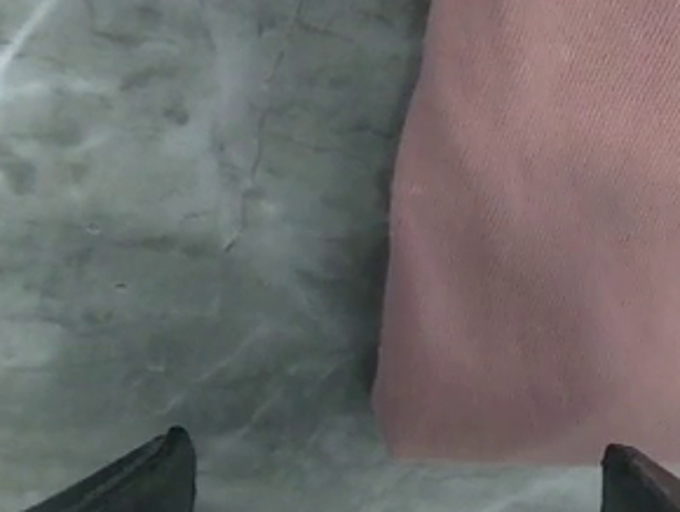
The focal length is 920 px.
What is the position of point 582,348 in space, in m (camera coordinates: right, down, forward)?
(0.041, 0.016, 0.152)

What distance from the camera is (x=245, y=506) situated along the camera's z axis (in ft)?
0.565

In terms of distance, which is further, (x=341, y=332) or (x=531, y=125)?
(x=341, y=332)

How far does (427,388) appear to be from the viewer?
0.507ft

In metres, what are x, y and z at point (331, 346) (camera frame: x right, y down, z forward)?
(-0.001, 0.016, 0.159)

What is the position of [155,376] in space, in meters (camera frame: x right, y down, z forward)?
(-0.030, 0.020, 0.156)

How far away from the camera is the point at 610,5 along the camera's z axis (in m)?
0.126

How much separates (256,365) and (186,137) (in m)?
0.042

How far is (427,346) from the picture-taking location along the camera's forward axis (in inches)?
5.98

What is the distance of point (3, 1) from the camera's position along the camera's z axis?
0.126 m

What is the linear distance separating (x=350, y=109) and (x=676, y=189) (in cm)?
5.1

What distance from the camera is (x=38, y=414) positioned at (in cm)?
15.5

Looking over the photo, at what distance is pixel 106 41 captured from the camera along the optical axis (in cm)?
13.1

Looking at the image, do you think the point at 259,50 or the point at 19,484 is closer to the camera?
the point at 259,50

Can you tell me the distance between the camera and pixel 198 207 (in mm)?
144

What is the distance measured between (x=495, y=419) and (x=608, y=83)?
60 mm

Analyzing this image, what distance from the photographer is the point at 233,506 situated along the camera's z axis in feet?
0.563

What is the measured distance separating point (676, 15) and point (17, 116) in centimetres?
9.2

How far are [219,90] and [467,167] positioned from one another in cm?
3.8
